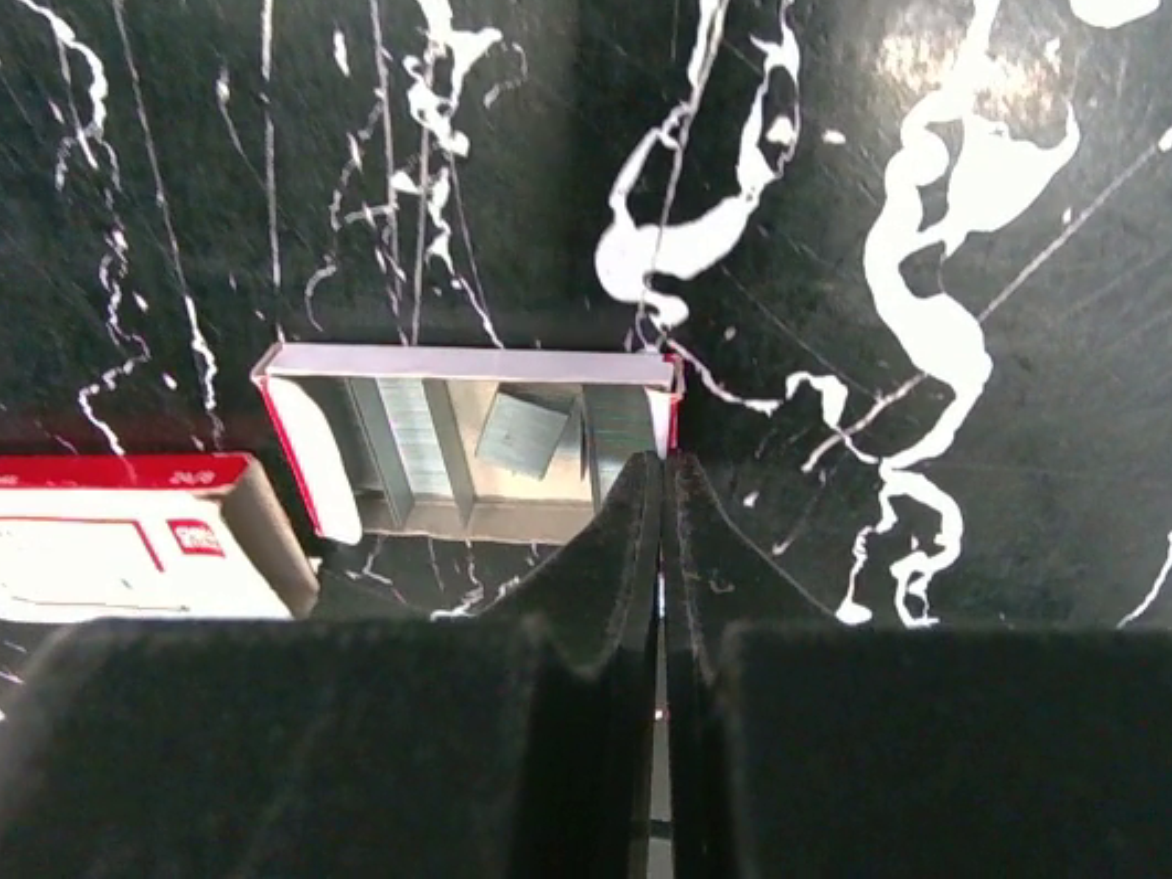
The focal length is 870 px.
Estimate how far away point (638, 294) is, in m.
0.135
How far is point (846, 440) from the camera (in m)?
0.150
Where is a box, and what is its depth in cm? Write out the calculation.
Position in the image: (409, 438)
Edge pixels: (283, 443), (674, 443)
Size in pixels = 674 − 283 = 391 px
Physical size ≈ 6.9 cm
Distance from the camera = focal length × physical size / size in pixels = 870 × 6.9 / 391 = 15.4 cm
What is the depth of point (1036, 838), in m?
0.029
